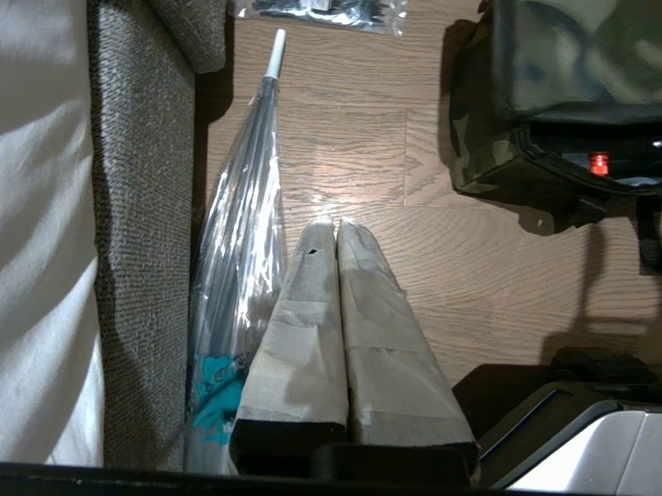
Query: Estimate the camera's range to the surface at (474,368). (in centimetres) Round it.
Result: 61
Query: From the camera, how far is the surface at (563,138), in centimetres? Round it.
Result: 46
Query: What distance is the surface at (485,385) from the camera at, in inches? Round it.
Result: 24
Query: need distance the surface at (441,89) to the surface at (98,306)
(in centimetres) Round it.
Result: 52
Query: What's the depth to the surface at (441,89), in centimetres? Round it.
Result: 62
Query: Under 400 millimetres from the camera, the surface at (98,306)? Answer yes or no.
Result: Yes.
